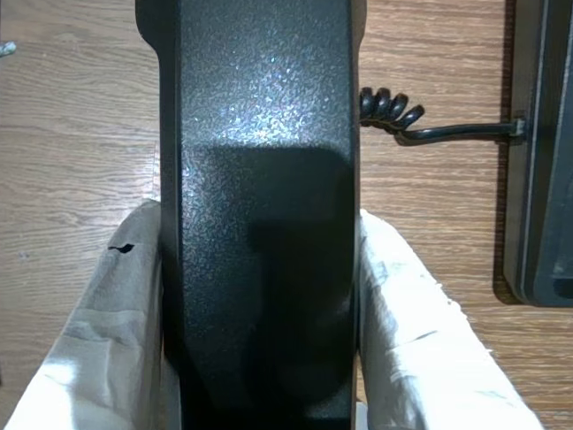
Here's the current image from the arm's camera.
How much further from the lens than the point at (207,256) is the point at (508,110) in centimetres?
Around 21.7 centimetres

Is the point at (263,257) further back in the scene than the point at (500,13)?
No

What depth does the camera see the phone handset @ (255,148) at in centimetres?
Around 8.9 centimetres

i need the depth for the point at (477,242)
(Unit: centimetres)
Around 30.5 centimetres

Quick one: depth of the point at (20,275) in centimetres?
Around 81.1 centimetres

Distance, the point at (263,257) to the point at (508,110) in centimetres?
Around 24.9 centimetres

Estimate the camera's range to the point at (567,364). (Unit: centimetres)
Around 31.3 centimetres

Estimate how far the phone handset @ (255,148) lies from the point at (567,364) in the physical scene. (Unit: centimetres)
Around 28.2 centimetres

